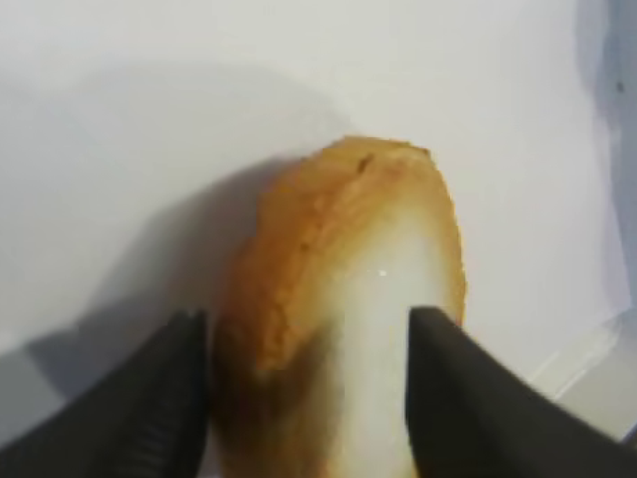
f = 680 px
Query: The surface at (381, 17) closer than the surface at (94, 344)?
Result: No.
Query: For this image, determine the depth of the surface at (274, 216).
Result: 125 mm.
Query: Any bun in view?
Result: Yes.
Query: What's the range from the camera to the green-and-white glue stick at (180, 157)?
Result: No green-and-white glue stick in view.
